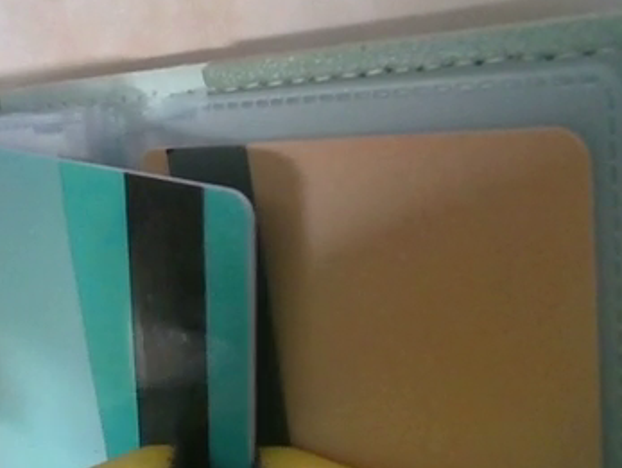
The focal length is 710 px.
Q1. Find the distance between the tan card @ (x=431, y=350) and the camera. In mm, please. Digits only.
A1. 77

Q2. depth of the teal card @ (x=45, y=314) relative to the surface at (x=561, y=22), how much more
In mm, please. Digits only.
A2. 37

Q3. I need to know which of the surface at (x=42, y=52) and the surface at (x=459, y=201) is farther from the camera.
A3. surface at (x=42, y=52)

Q4. From the teal card @ (x=45, y=314), how far is the tan card @ (x=431, y=350) (mm)? Digits only.
A4. 59

